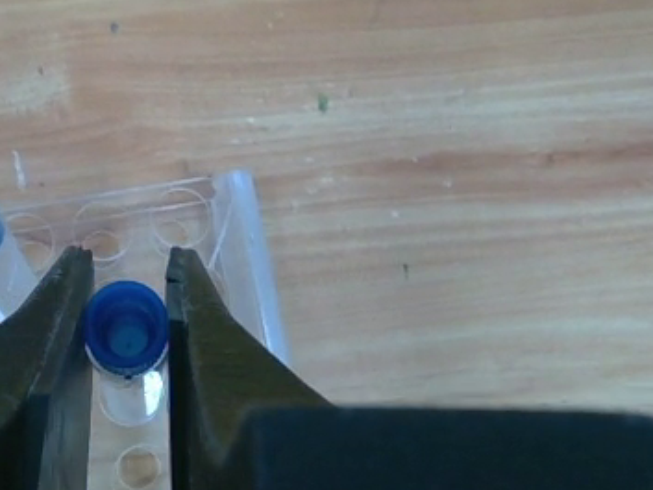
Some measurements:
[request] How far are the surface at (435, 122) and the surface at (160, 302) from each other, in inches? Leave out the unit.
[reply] 5.9
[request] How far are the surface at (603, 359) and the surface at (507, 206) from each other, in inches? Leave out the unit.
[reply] 2.0
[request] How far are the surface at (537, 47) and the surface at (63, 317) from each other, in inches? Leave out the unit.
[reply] 7.9
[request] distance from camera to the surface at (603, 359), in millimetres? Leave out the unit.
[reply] 247
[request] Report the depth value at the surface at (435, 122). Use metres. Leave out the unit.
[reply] 0.248
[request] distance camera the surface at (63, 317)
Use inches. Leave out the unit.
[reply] 4.1
